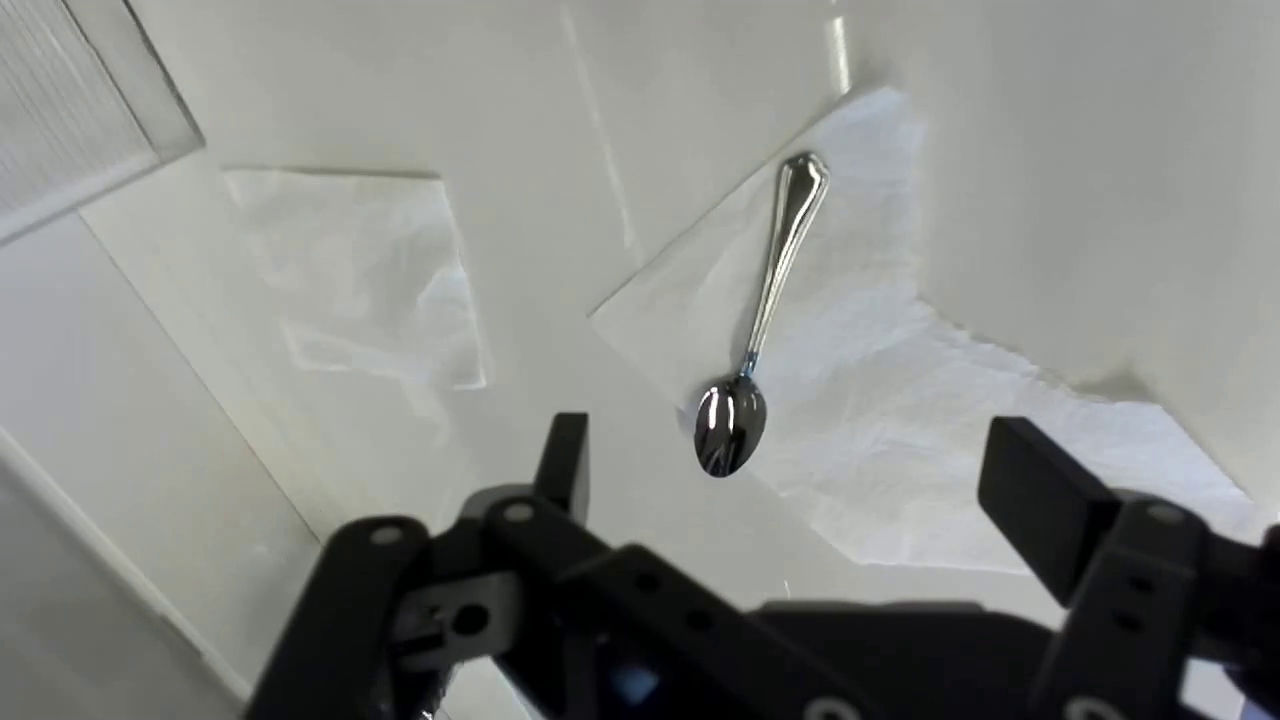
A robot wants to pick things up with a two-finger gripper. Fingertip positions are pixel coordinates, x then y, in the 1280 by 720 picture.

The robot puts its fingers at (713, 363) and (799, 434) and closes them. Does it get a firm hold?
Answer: No

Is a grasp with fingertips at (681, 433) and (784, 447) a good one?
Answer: Yes

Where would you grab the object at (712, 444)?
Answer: [[669, 415], [795, 434]]

